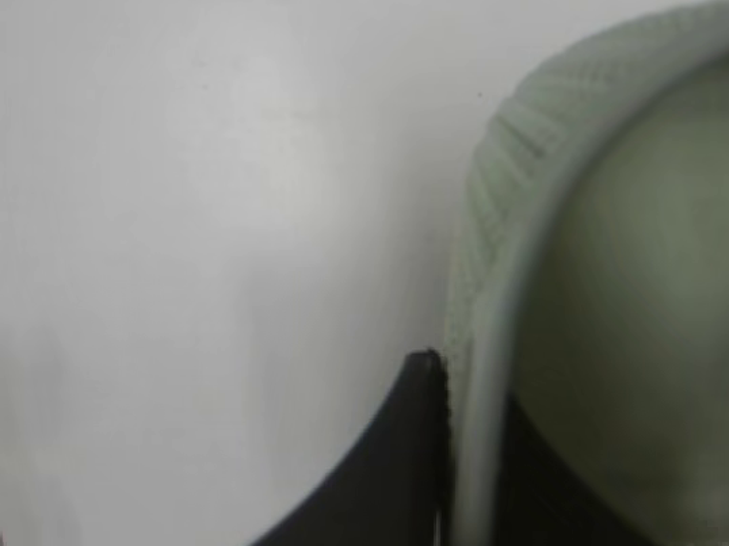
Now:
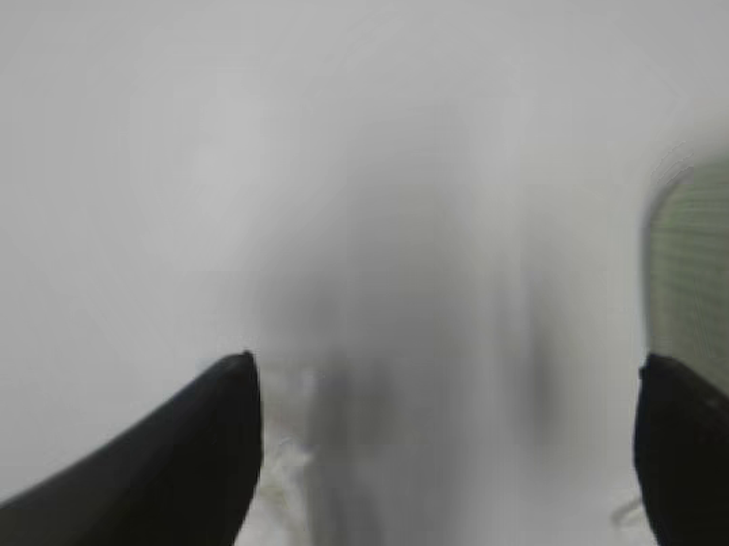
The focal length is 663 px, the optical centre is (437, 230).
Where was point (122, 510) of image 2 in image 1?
on the gripper
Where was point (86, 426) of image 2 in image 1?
out of view
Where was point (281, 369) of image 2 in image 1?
out of view
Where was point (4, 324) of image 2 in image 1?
out of view
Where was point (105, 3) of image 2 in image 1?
out of view
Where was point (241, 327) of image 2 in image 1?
out of view
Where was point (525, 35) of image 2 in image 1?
out of view
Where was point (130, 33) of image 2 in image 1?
out of view
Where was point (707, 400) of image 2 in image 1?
on the gripper
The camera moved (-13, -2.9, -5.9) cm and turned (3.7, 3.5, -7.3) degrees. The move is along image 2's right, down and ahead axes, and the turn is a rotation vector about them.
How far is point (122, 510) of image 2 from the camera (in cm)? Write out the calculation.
Match in image 1: it moves with the camera, so can't triangulate
Estimated depth ≈ 7.3 cm
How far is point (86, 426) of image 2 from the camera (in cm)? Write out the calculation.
Match in image 1: out of view, so can't triangulate
Estimated depth ≈ 25.4 cm
